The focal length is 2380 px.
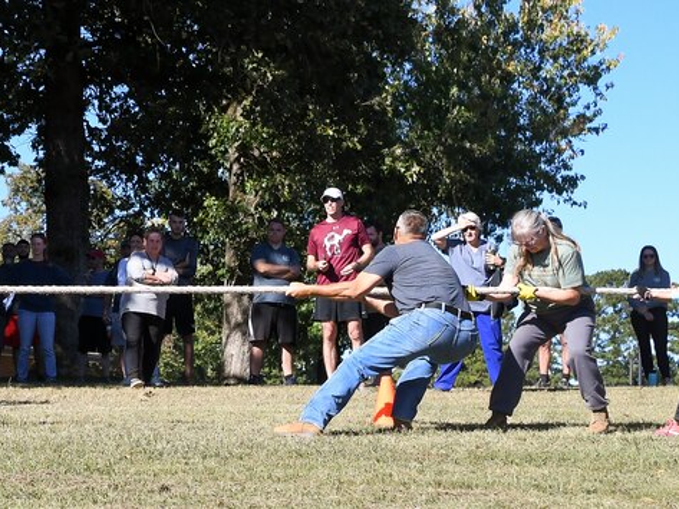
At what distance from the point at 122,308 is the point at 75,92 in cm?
483

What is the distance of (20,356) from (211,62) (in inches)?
226

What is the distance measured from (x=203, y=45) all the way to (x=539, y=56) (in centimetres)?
2593

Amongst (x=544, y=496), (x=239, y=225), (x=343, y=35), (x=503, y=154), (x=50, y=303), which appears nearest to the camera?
(x=544, y=496)

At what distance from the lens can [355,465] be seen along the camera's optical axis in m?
9.07

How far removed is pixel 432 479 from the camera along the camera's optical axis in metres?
8.54

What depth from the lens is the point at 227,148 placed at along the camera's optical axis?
26.8 metres

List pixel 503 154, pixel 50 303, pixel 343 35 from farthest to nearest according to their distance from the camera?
pixel 503 154 > pixel 343 35 > pixel 50 303

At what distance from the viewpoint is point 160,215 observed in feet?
93.6

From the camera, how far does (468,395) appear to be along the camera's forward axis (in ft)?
55.3

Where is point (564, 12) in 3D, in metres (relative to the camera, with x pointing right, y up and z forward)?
(4.49, 4.93, 49.90)

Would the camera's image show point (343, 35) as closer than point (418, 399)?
No

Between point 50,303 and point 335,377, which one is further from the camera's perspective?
point 50,303

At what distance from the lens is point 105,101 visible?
25.2m

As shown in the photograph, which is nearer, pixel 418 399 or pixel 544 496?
pixel 544 496

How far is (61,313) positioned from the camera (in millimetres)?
20686

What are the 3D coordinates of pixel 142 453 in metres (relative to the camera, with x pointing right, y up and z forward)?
(-0.78, -0.80, 9.57)

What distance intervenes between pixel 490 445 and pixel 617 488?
211cm

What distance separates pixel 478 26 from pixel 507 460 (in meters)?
35.1

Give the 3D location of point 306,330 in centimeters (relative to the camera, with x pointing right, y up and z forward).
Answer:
(-68, -156, 4934)

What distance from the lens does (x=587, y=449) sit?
10.3m

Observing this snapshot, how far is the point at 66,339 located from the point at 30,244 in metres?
1.24

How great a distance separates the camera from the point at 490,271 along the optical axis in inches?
689
